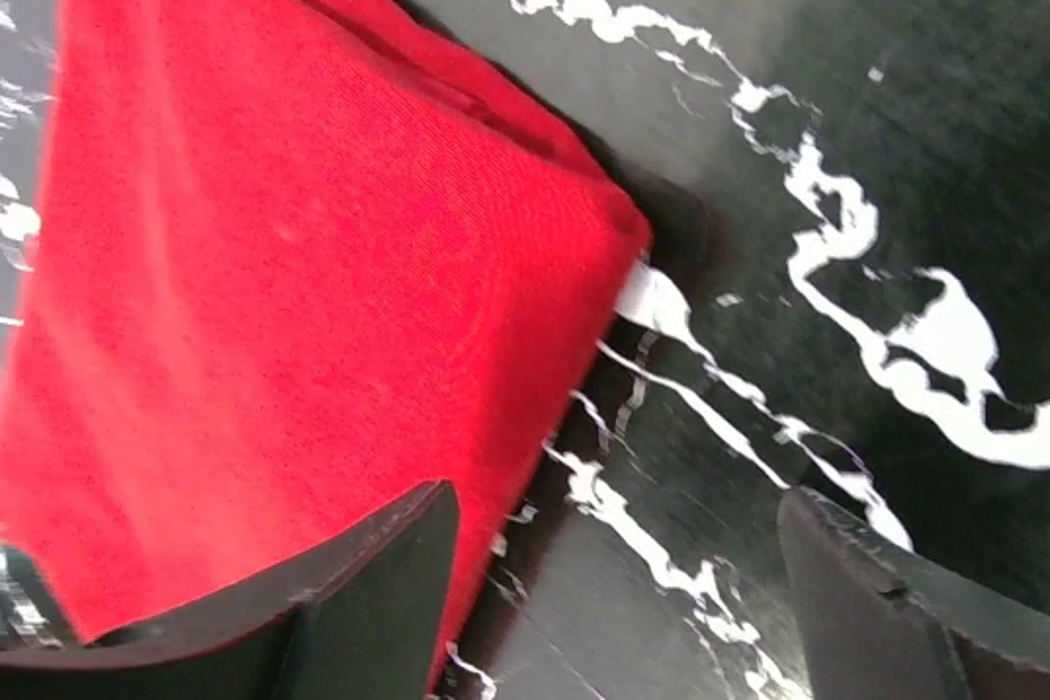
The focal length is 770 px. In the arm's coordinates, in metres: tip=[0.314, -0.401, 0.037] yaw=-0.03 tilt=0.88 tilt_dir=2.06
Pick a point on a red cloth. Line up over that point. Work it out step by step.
Red cloth: at (333, 262)
Where the gripper would land: (677, 485)
Gap right in the picture ≈ -0.064 m
Gap up in the picture ≈ 0.048 m
Picture right, in the arm's axes = (cos(yaw), sin(yaw)) = (cos(-0.03), sin(-0.03)) = (1.000, -0.030)
Picture up, in the arm's axes = (-sin(yaw), cos(yaw)) = (0.030, 1.000)
Move = gap right × picture right + gap up × picture up = -0.064 × (1.000, -0.030) + 0.048 × (0.030, 1.000) = (-0.063, 0.050) m
Goal = tip + move = (0.314, -0.401) + (-0.063, 0.050) = (0.251, -0.351) m
Length of the move = √((-0.063)² + 0.050²) = 0.080 m
Lined up already (within 0.02 m)? 0.080 ≥ 0.02, so no
